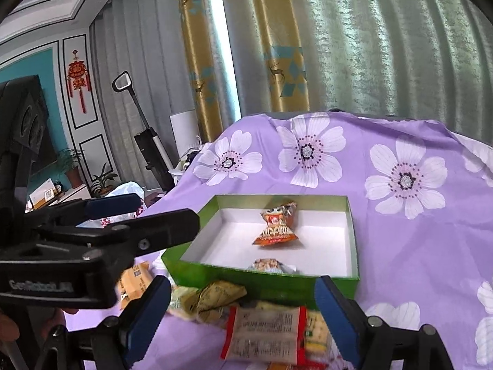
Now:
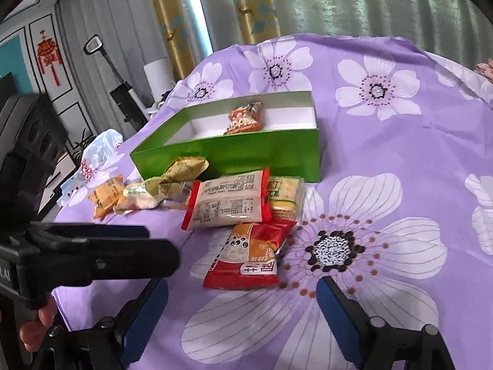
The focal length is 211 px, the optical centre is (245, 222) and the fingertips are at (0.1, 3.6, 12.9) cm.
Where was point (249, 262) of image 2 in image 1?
out of view
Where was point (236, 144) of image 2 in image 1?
[277, 280]
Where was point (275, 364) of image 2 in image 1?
out of view
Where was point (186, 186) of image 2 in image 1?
[224, 312]
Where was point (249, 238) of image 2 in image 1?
out of view
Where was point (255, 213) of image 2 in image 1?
[291, 357]
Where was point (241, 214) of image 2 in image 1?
[278, 357]
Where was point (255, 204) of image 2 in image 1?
[291, 347]
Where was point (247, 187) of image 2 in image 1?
[285, 329]
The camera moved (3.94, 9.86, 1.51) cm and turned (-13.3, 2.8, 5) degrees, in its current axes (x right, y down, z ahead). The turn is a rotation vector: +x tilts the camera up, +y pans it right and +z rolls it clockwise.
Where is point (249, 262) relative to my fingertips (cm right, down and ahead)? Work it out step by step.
Match in image 1: out of view, so can't triangulate
Depth by eye ≈ 16.8 cm
Right of the camera = (x - centre x) * depth / focal length = (249 - 245) * 16.8 / 211 = 0.3 cm
Down from the camera = (y - centre y) * depth / focal length = (262 - 222) * 16.8 / 211 = 3.2 cm
Offset = (right, down, depth) - fingertips = (0.3, 3.2, 16.8) - (0.1, 3.6, 12.9) = (0.2, -0.4, 3.9) cm
Between the fingers? no
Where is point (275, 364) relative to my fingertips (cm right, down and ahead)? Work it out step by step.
Match in image 1: out of view, so can't triangulate
Depth by eye ≈ 11.9 cm
Right of the camera ≈ 2.1 cm
Down from the camera ≈ 9.7 cm
Offset = (right, down, depth) - fingertips = (2.1, 9.7, 11.9) - (0.1, 3.6, 12.9) = (2.0, 6.1, -1.0) cm
Between the fingers? no
